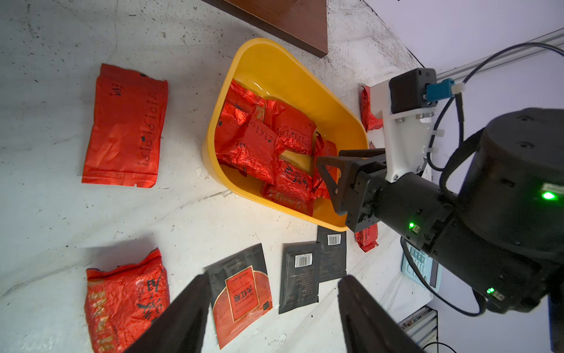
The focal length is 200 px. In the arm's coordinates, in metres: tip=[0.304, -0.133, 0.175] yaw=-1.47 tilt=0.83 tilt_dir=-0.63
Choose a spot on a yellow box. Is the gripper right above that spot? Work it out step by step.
Yellow box: at (265, 68)
Going straight down, the gripper lands at: (194, 237)
Gap right in the image ~ 0.063 m
Gap up in the image ~ 0.187 m
Image right, in the arm's axes = (cos(yaw), sin(yaw)) = (cos(-1.47), sin(-1.47)) = (0.101, -0.995)
Image up, in the arm's axes = (-sin(yaw), cos(yaw)) = (0.995, 0.101)
Move = gap right * image right + gap up * image up = 0.063 * (0.101, -0.995) + 0.187 * (0.995, 0.101) = (0.192, -0.044) m
Goal = tip + move = (0.304, -0.133) + (0.192, -0.044) = (0.496, -0.177) m
Length of the move = sqrt(0.192**2 + (-0.044)**2) = 0.197 m
Lined up (within 0.02 m)? 0.197 >= 0.02, so no
